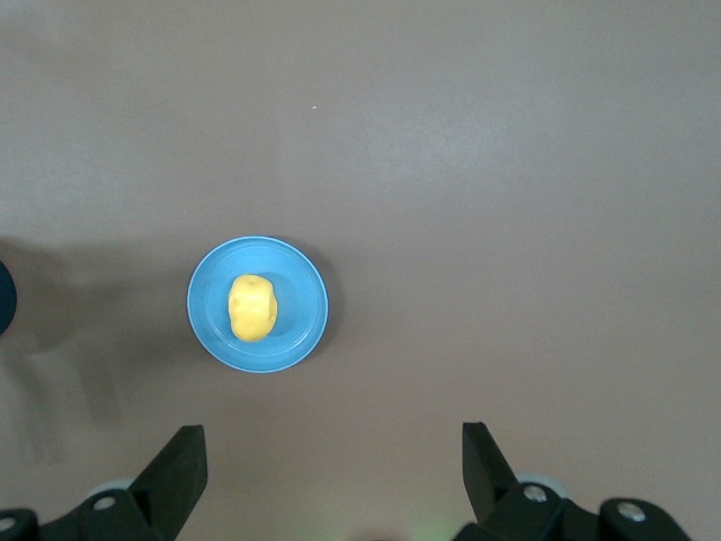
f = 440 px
Okay, and how long is the lumpy yellow potato at (251, 299)? (in cm) Leave out the unit.
8.9
Determine the physical width of the lumpy yellow potato at (251, 299). (in cm) Leave out the unit.
6.3
Tell me the distance from the camera to the blue plate at (268, 258). (in cm) Leave out the unit.
61.6
How wide is the blue plate at (268, 258) from the gripper's point of view? (in cm) Leave out the unit.
19.8
Please estimate how far the lumpy yellow potato at (251, 299) lies from the blue plate at (268, 258). (in cm) Leave out the unit.
6.6
Can you tell how far the lumpy yellow potato at (251, 299) is from the camera? (in cm) Leave out the unit.
58.3
